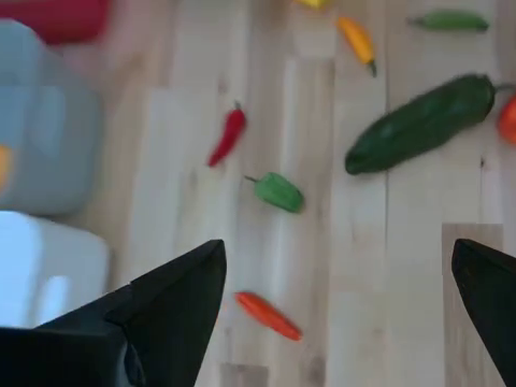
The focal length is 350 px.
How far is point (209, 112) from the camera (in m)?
0.31
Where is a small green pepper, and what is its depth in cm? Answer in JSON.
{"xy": [277, 192], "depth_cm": 27.1}
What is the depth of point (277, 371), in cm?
26.6
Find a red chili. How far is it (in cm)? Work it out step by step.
Pixel: (229, 131)
Endpoints: (219, 163), (240, 109)
Size in the image = √((240 - 219)² + (163 - 109)²) = 58 px
Physical size ≈ 5.0 cm
Distance = focal length · physical size / size in the image = 350 · 5.0 / 58 = 30.2 cm
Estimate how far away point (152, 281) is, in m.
0.08
